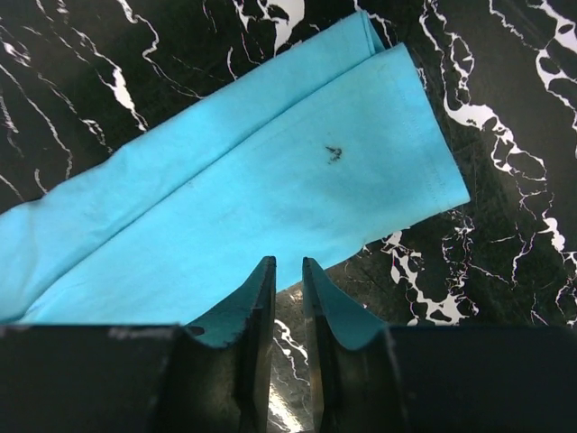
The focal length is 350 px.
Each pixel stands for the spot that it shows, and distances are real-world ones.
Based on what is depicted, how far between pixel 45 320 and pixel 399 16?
1.284 ft

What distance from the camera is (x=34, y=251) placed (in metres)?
0.311

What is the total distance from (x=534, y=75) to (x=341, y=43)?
0.119 metres

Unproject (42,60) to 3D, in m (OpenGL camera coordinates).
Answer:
(-0.177, 0.113, -0.248)

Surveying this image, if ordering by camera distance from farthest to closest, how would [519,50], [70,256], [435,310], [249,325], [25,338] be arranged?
[70,256] > [435,310] > [519,50] > [249,325] > [25,338]

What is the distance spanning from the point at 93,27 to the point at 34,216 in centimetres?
16.3

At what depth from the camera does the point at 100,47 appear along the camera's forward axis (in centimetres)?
24.0

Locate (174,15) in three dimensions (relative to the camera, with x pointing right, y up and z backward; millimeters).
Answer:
(-76, 132, -226)

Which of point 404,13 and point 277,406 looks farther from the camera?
point 277,406

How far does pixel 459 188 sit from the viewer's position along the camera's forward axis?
0.770 ft

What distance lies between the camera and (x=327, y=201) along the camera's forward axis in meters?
0.259

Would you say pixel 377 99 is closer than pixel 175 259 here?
Yes

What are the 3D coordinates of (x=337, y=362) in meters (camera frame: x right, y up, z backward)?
(0.006, -0.018, -0.046)

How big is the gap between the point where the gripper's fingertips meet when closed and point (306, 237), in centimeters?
12.3

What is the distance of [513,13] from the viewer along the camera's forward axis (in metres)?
0.202

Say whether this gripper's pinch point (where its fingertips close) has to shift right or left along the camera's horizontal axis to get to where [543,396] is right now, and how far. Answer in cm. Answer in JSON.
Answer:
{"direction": "right", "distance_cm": 2.4}

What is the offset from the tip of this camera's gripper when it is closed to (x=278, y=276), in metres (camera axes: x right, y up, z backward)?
(-0.010, -0.026, -0.139)

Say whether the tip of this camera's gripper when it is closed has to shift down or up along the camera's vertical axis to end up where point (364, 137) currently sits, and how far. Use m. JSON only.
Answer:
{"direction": "up", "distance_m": 0.075}

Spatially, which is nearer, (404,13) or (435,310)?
(404,13)

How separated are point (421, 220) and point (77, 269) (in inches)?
11.53

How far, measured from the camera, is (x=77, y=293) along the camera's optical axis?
1.058 ft

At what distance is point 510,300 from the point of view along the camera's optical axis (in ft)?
0.903

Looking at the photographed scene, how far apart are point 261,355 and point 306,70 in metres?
0.193

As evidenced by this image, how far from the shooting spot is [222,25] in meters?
0.225

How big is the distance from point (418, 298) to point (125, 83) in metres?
0.274

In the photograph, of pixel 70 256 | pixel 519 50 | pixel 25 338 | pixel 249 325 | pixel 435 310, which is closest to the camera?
pixel 25 338

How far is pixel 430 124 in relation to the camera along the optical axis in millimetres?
229
